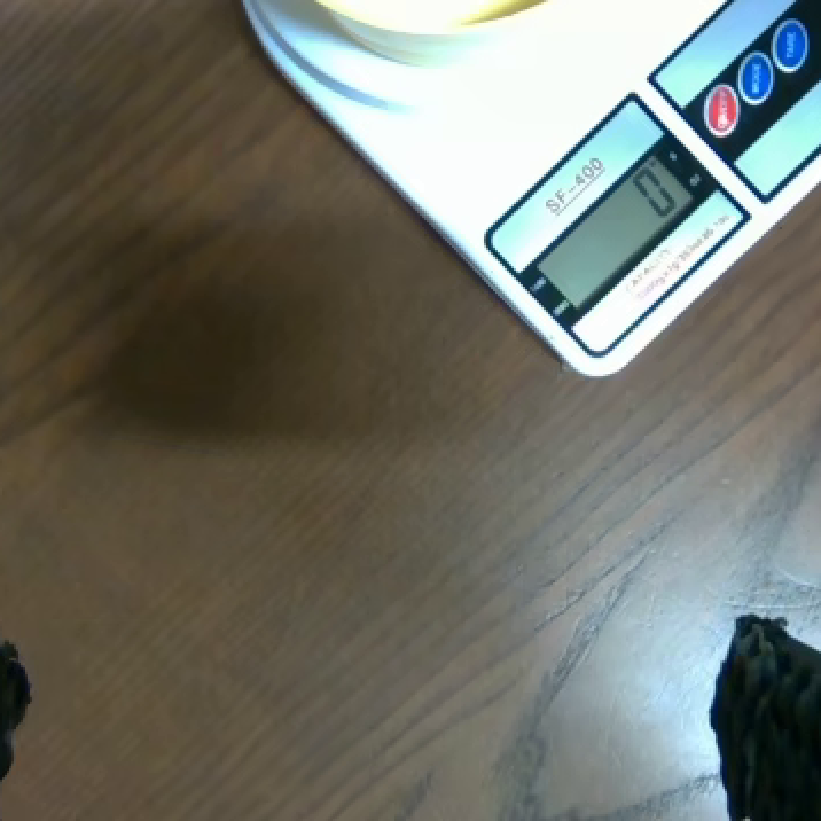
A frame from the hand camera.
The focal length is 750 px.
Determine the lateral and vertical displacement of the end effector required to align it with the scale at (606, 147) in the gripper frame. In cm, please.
7.4 cm to the right and 4.3 cm up
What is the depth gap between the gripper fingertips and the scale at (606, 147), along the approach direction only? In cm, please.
17.9 cm
